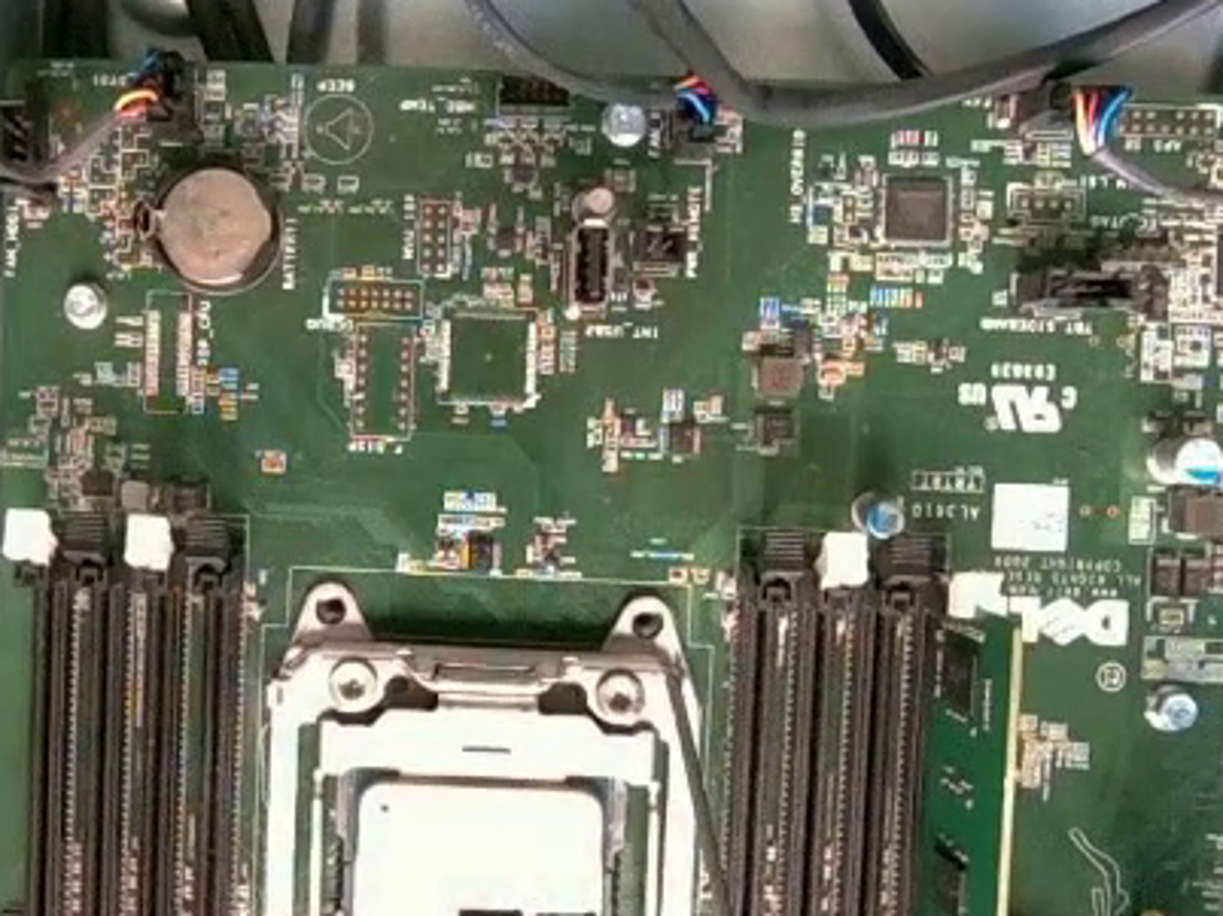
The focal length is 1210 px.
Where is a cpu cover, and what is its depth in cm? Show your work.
Position in the image: (485, 695)
Endpoints: (267, 825), (693, 839)
Span in pixels = √((693 − 267)² + (839 − 825)²) = 426 px
Physical span ≈ 7.5 cm
Depth = focal length × physical span / span in pixels = 1210 × 7.5 / 426 = 21.3 cm
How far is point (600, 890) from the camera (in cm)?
20.8
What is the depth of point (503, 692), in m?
0.209
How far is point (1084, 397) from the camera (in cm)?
20.9
